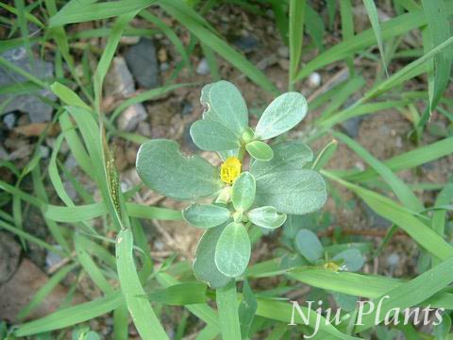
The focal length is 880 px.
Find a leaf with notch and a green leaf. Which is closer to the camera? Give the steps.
Leaf with notch: pixel (176, 171), depth ~ 20.9 cm
Green leaf: pixel (71, 315), depth ~ 25.0 cm
Depths: 20.9 < 25.0
Closer: leaf with notch
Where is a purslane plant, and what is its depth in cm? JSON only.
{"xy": [235, 178], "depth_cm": 20.7}
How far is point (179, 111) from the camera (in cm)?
33.4
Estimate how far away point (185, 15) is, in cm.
26.3
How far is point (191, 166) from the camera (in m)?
0.211
